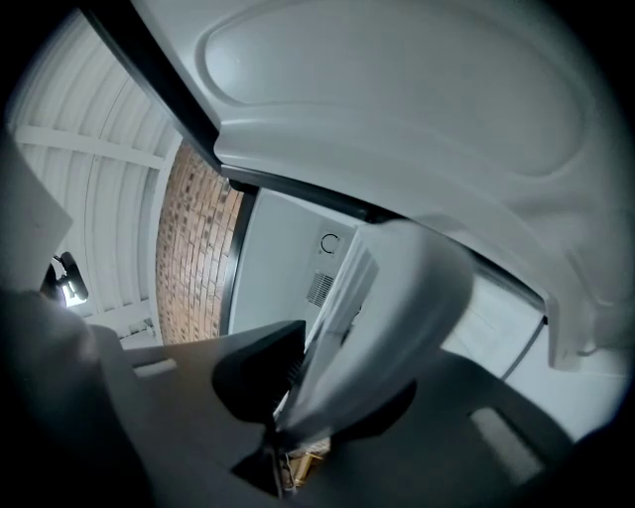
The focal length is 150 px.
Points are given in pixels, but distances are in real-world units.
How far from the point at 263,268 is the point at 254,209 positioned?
0.091 m

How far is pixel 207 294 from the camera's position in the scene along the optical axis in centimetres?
70.4

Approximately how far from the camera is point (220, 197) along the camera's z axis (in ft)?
2.061

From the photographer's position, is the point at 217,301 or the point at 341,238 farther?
the point at 217,301

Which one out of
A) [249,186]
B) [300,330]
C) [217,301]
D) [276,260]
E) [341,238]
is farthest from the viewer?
[217,301]

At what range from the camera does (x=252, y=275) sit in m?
0.201

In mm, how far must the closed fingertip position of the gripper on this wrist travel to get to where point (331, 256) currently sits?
261

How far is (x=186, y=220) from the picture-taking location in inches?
28.18

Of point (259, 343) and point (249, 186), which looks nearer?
point (259, 343)

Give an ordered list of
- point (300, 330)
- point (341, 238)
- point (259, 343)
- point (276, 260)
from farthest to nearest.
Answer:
point (341, 238)
point (276, 260)
point (300, 330)
point (259, 343)

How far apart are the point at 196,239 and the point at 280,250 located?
76.4 centimetres

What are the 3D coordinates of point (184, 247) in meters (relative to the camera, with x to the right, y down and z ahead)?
(-0.820, -0.022, 0.736)

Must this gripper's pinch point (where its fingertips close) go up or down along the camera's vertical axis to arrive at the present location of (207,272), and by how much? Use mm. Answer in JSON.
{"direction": "down", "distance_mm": 60}

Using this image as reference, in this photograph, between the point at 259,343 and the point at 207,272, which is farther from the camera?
the point at 207,272

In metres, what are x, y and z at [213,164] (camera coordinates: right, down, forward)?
(-0.081, -0.068, 0.093)

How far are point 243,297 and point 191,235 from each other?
31.82 inches

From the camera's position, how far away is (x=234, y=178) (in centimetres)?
10.3

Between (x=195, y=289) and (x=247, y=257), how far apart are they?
874 millimetres

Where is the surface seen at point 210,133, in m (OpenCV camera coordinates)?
(-0.069, -0.076, 0.069)

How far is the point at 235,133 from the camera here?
0.210 ft

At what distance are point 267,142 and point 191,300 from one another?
3.621ft

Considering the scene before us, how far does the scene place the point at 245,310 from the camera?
8.48 inches

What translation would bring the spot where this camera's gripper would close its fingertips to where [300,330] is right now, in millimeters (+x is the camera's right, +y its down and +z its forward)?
(-5, -1, -16)

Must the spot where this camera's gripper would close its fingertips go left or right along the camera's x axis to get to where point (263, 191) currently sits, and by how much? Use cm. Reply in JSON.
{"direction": "left", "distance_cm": 5.5}

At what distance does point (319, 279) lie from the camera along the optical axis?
37.7 cm

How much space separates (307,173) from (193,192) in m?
0.987

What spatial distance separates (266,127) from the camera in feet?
0.188
